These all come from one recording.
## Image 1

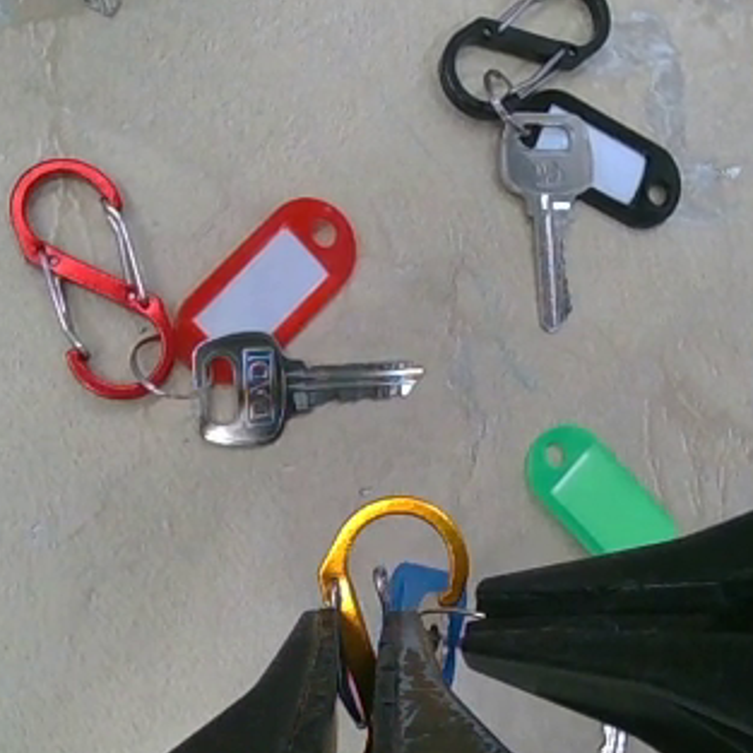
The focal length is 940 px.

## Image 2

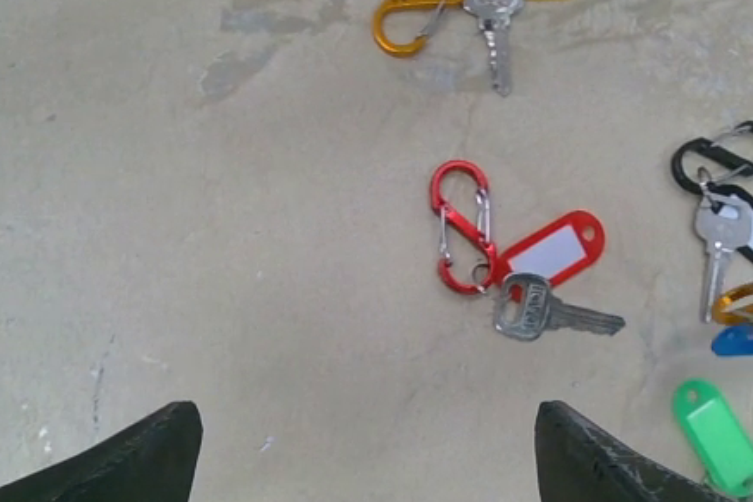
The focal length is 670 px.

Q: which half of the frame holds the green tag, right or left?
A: right
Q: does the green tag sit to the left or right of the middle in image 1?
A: right
